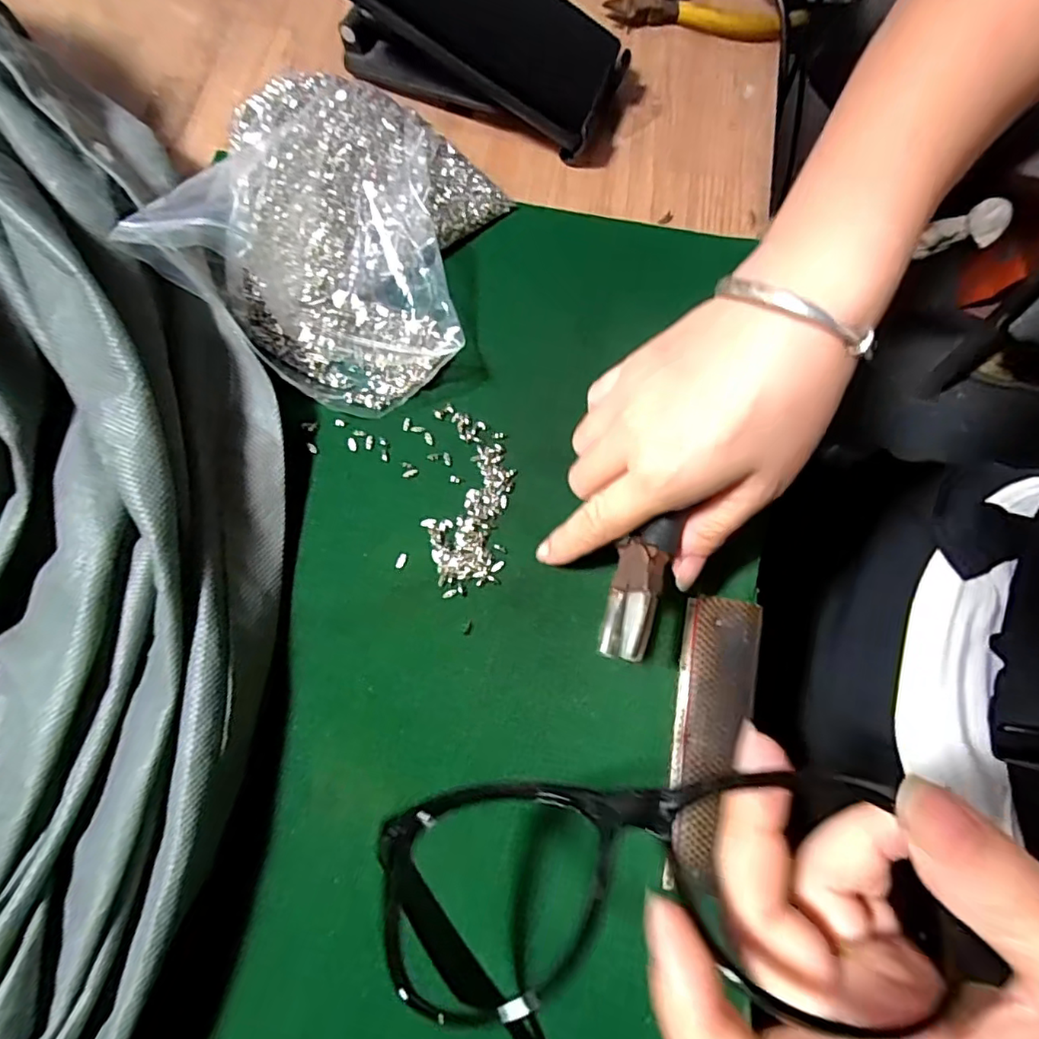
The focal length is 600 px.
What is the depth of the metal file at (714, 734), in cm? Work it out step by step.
Edges: (726, 597), (699, 872)
Physical size ≈ 11.7 cm
Size in the image = √((726 − 699)² + (872 − 597)²) = 276 px
Distance = focal length × physical size / size in the image = 600 × 11.7 / 276 = 25.4 cm
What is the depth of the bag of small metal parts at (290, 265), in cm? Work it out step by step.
Edges: (228, 144), (464, 343)
Physical size ≈ 15.5 cm
Size in the image = √((464 − 228)² + (343 − 144)²) = 309 px
Distance = focal length × physical size / size in the image = 600 × 15.5 / 309 = 30.1 cm
